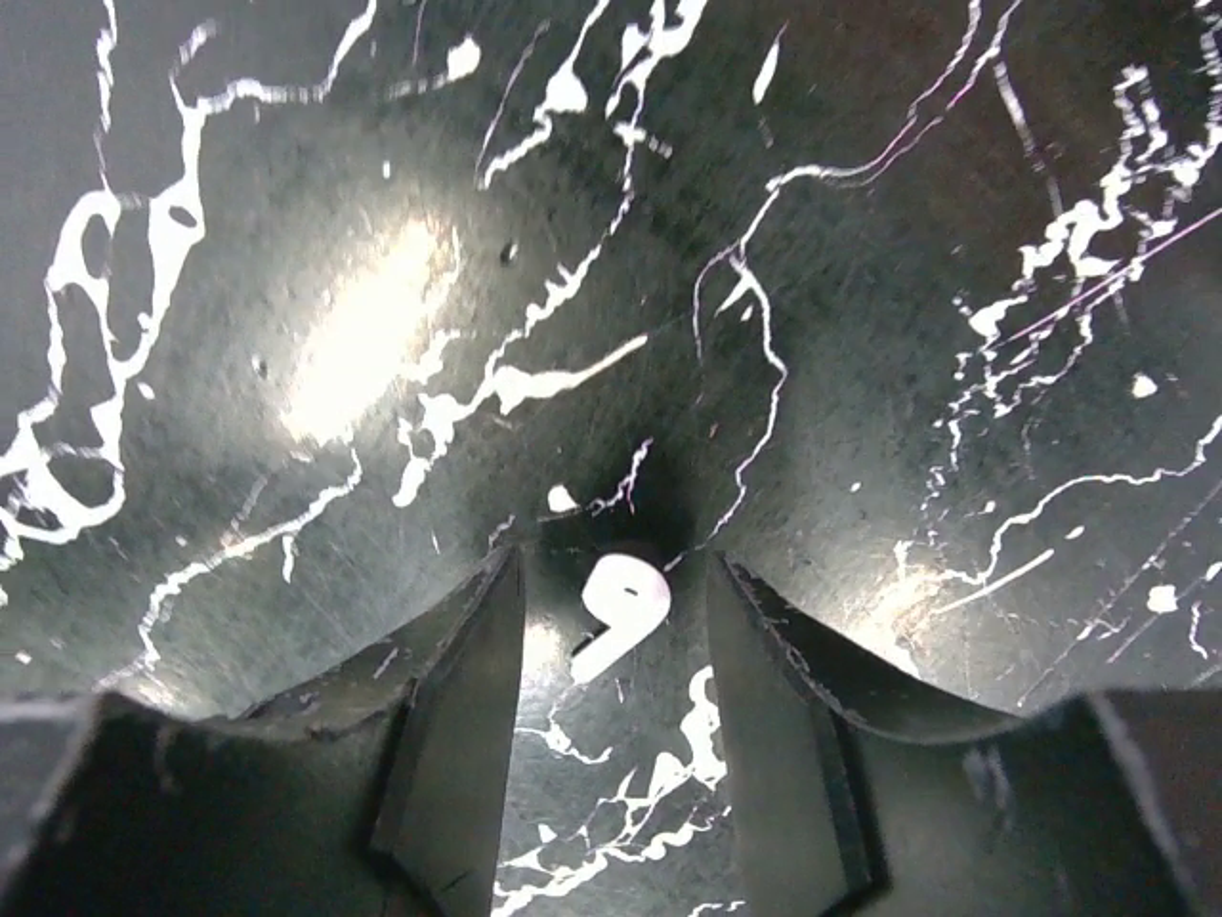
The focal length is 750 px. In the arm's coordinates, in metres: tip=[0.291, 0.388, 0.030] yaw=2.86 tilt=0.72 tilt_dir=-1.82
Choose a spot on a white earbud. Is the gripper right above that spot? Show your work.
White earbud: at (621, 608)
Going straight down, the gripper lands at: (612, 545)
Offset right in the picture ≈ 0.002 m
Offset up in the picture ≈ -0.012 m
Picture right, in the arm's axes = (cos(yaw), sin(yaw)) = (cos(2.86), sin(2.86)) = (-0.961, 0.278)
Picture up, in the arm's axes = (-sin(yaw), cos(yaw)) = (-0.278, -0.961)
Move = offset right * picture right + offset up * picture up = 0.002 * (-0.961, 0.278) + (-0.012) * (-0.278, -0.961) = (0.001, 0.012) m
New position = tip + move = (0.291, 0.388) + (0.001, 0.012) = (0.292, 0.400) m
Length of the move = sqrt(0.001^2 + 0.012^2) = 0.012 m
Lined up (within 0.02 m)? 0.012 < 0.02, so yes
